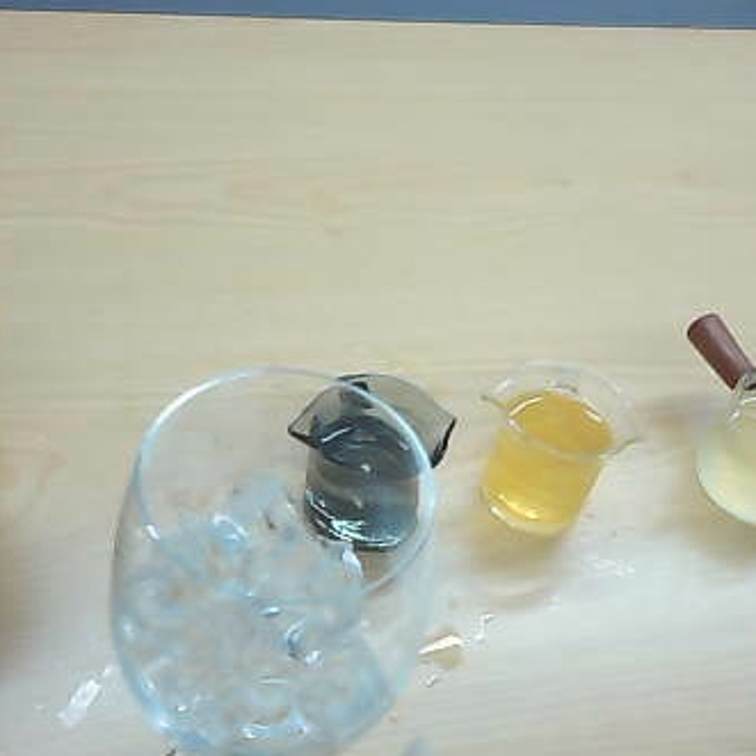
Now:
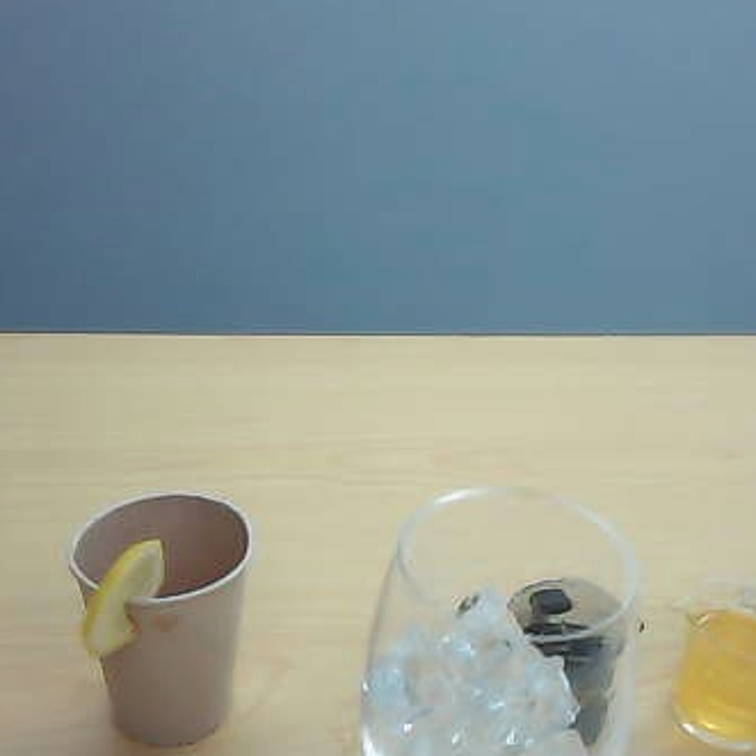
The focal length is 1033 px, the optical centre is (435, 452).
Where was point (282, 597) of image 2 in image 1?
[49, 374]
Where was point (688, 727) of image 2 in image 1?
[498, 512]
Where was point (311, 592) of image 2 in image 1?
[85, 367]
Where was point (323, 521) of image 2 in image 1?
[96, 275]
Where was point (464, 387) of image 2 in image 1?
[265, 92]
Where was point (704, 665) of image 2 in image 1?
[516, 457]
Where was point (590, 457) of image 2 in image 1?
[408, 188]
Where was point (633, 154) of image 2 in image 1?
out of view
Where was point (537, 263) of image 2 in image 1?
out of view
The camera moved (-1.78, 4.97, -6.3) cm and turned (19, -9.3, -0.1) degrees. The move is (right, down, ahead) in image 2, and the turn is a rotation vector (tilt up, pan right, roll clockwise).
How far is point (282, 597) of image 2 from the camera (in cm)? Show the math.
Match in image 1: (49, 374)
Lens distortion: small
Without the rotation = (49, 374) rotated by (-19, 9.3, 0.1) degrees = (223, 718)
Shift in y = 718 − 597 = 121 px
Pixels from centre = 718 − 452 = 266 px
Depth = (focal length × move down − pixels from centre × move ahead) / shift = (1033 × 4.97 − 266 × (-6.3)) / 121 = (5134.01 − (-1675.8)) / 121 = 6809.81 / 121 = 56.3 cm
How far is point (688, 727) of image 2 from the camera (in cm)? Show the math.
Match in image 1: (498, 512)
Lens distortion: small
Without the rotation = (498, 512) rotated by (-19, 9.3, 0.1) degrees = (683, 884)
Shift in y = 884 − 727 = 157 px
Pixels from centre = 884 − 452 = 432 px
Depth = (focal length × move down − pixels from centre × move ahead) / shift = (1033 × 4.97 − 432 × (-6.3)) / 157 = (5134.01 − (-2721.6)) / 157 = 7855.61 / 157 = 50.0 cm
